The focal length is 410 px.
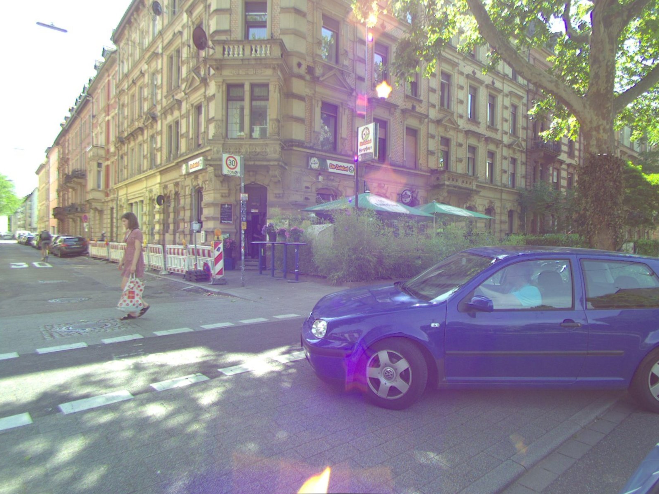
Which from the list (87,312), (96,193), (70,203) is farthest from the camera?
(70,203)

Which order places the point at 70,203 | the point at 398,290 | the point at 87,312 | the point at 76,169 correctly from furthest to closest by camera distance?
the point at 70,203 > the point at 76,169 > the point at 87,312 > the point at 398,290

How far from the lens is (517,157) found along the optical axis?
98.0 feet

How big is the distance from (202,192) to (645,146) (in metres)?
56.4

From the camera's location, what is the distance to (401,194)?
21876 mm

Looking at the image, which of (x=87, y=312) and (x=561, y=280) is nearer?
(x=561, y=280)

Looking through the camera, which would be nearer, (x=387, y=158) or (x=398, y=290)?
(x=398, y=290)

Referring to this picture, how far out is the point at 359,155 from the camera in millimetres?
13142

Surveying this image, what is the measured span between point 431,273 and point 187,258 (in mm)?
11476

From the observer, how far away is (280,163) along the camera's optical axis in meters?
16.0

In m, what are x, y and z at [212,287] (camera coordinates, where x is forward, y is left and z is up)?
(11.88, 3.35, -1.11)

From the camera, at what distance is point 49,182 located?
2928 inches

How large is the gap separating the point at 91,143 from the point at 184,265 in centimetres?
3427

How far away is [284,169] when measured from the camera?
17.3 meters

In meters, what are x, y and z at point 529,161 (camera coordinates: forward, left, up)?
(30.52, -15.18, 6.24)

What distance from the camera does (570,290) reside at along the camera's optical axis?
3.69m

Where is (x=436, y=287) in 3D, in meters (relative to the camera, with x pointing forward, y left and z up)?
(4.12, -1.09, -0.40)

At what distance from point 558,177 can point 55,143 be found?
67979 mm

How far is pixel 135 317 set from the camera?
717 cm

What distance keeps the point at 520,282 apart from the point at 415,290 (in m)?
1.04

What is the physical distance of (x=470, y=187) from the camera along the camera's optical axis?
23533 millimetres

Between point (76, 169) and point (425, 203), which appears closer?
point (425, 203)

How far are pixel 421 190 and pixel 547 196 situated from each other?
11.0 metres
